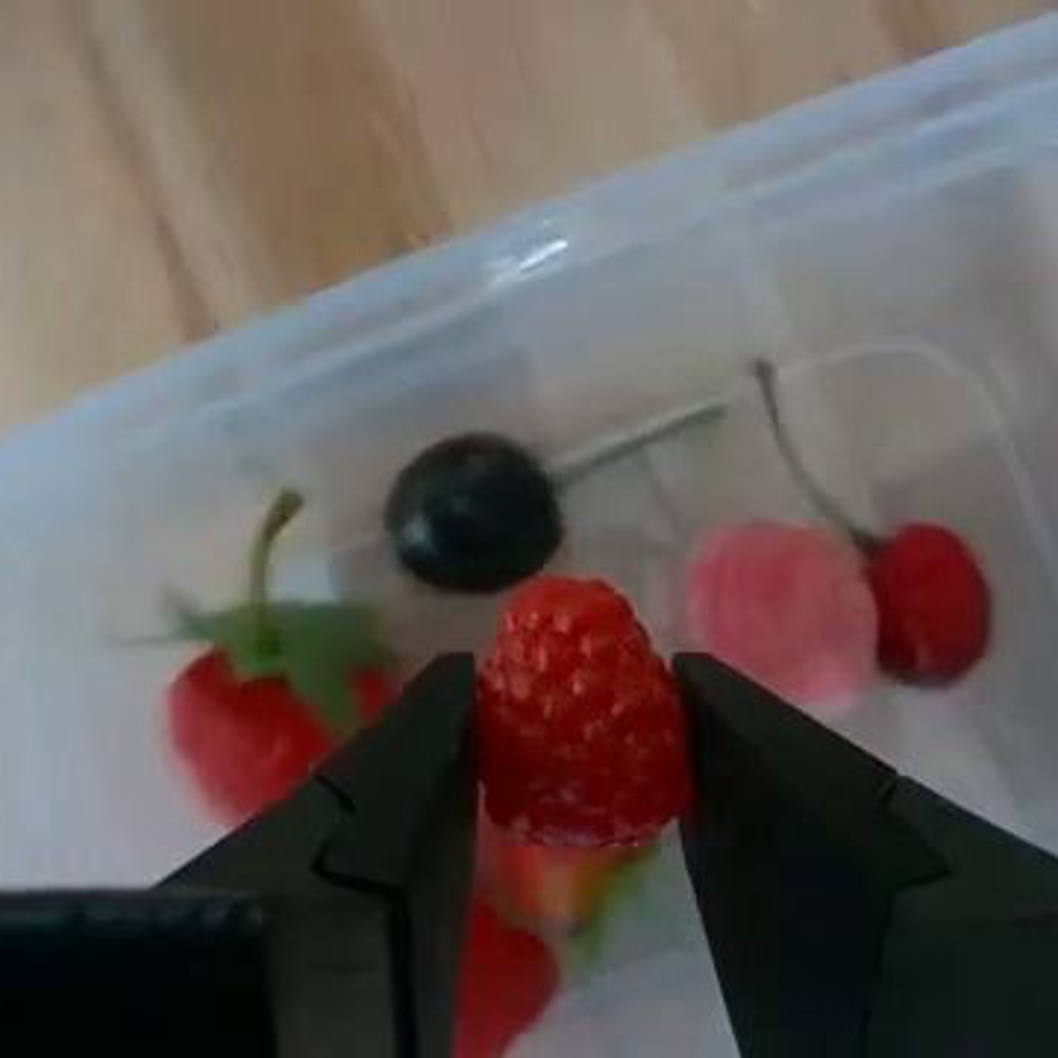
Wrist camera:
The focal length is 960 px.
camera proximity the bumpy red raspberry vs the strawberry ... The bumpy red raspberry.
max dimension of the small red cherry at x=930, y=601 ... 1.0 inches.
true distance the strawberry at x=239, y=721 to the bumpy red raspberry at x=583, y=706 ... 2.7 inches.
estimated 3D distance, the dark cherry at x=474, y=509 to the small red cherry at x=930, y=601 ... 2.8 inches.
